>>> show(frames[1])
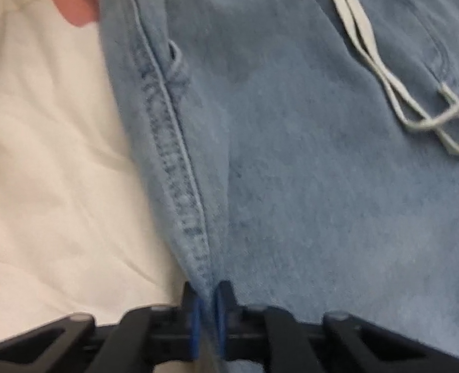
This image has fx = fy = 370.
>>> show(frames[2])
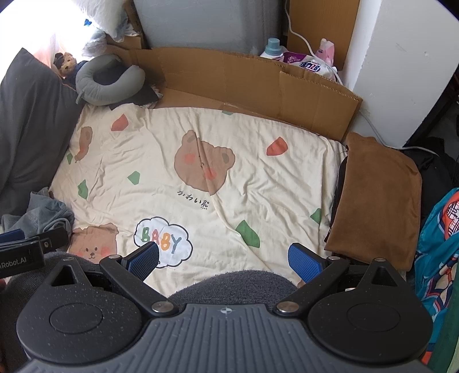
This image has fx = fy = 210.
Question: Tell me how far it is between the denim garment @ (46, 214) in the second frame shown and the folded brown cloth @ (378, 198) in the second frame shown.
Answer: 98.2 cm

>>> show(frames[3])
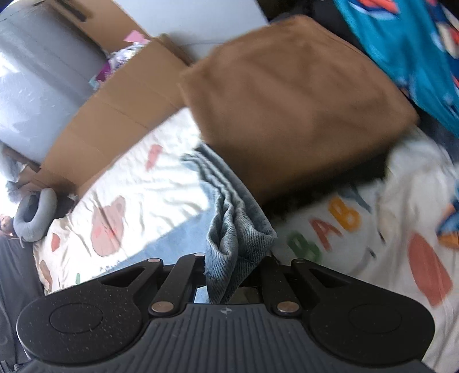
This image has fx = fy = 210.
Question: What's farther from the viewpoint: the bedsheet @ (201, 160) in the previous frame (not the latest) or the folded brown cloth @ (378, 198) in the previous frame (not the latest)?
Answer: the bedsheet

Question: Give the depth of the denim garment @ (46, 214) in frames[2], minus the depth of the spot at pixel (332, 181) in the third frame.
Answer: 27.0 cm

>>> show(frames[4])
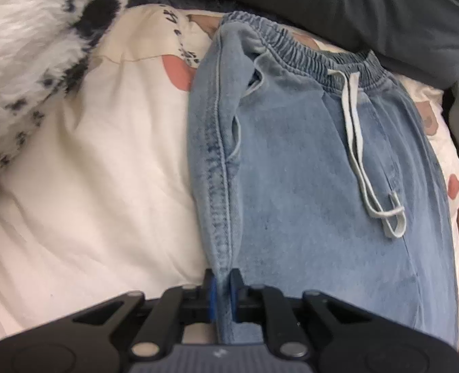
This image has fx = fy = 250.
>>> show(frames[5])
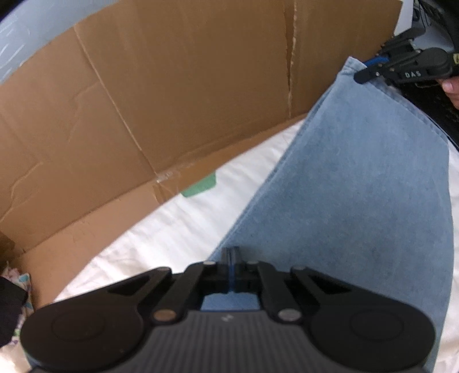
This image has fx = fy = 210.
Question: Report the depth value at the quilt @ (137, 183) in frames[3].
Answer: 50.9 cm

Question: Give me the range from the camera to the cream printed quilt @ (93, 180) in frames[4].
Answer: 14.0 cm

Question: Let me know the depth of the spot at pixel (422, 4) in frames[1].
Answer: 27.8 cm

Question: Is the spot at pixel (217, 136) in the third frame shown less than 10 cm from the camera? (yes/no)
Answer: no

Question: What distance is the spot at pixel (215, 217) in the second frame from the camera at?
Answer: 55.8 cm

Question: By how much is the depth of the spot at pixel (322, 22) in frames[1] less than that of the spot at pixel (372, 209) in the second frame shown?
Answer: 18.1 cm

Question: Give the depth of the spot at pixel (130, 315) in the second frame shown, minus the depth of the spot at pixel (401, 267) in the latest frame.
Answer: -7.5 cm

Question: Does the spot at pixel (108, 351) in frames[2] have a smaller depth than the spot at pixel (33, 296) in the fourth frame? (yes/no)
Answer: yes

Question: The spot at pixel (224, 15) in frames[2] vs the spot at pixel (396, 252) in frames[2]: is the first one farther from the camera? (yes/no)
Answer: yes

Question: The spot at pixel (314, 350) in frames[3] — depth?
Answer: 3.9 cm

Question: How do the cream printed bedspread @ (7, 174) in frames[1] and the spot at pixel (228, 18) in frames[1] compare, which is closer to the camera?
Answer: the cream printed bedspread @ (7, 174) in frames[1]

